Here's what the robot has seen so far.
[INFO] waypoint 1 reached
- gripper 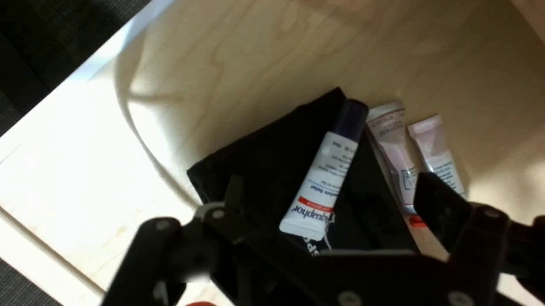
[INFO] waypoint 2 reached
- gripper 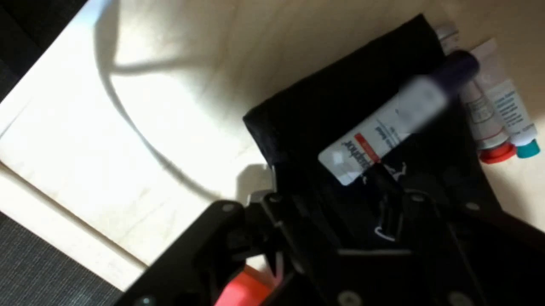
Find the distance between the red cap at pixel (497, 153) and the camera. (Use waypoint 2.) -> 6.7 in
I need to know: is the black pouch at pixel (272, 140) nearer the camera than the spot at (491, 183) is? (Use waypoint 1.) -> Yes
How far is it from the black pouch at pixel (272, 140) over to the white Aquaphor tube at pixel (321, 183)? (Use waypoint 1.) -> 1.5 in
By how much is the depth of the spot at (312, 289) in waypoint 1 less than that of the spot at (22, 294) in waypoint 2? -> 31.6 in
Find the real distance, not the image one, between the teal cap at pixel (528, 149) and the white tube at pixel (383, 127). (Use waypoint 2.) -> 3.5 in
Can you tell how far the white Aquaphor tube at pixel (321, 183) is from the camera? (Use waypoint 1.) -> 6.9 in
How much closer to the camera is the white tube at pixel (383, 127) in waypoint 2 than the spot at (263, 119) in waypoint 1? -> 1.7 in
